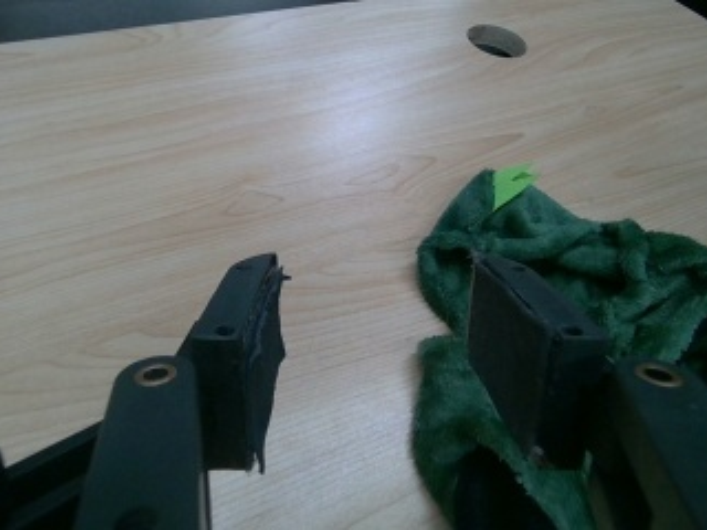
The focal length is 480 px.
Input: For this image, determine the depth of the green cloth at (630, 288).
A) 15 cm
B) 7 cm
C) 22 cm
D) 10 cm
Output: C
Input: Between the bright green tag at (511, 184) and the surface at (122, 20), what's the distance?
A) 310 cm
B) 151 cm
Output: B
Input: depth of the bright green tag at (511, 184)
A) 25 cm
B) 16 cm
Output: A
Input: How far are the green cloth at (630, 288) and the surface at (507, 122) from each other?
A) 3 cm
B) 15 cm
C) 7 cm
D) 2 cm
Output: B
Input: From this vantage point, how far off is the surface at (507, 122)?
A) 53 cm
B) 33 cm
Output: B
